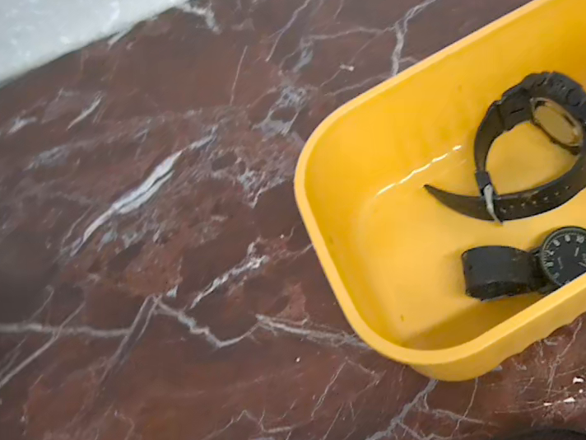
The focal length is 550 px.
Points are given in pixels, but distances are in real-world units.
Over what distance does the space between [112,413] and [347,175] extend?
19.3cm

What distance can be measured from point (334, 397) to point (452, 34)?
27.2cm

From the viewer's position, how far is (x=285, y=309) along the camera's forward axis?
1.173ft

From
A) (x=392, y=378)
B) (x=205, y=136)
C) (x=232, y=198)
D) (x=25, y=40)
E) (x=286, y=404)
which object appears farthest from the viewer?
(x=25, y=40)

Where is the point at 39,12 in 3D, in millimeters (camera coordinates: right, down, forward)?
(-209, -169, 610)

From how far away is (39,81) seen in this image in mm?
584

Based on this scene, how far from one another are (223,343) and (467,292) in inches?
6.19

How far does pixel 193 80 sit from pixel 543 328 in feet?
1.169

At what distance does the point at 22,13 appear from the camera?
608 millimetres

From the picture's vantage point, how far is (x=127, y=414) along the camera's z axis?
14.42 inches

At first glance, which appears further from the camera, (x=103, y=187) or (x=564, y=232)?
(x=103, y=187)

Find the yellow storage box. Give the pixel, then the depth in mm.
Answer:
(397, 246), 341 mm

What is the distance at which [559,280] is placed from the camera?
0.899 ft

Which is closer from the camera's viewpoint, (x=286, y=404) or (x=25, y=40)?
(x=286, y=404)

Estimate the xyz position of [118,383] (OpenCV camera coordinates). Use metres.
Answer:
(-0.099, 0.096, 0.381)

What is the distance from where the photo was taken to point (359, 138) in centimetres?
34.0

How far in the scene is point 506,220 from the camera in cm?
31.7

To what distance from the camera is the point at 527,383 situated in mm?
268
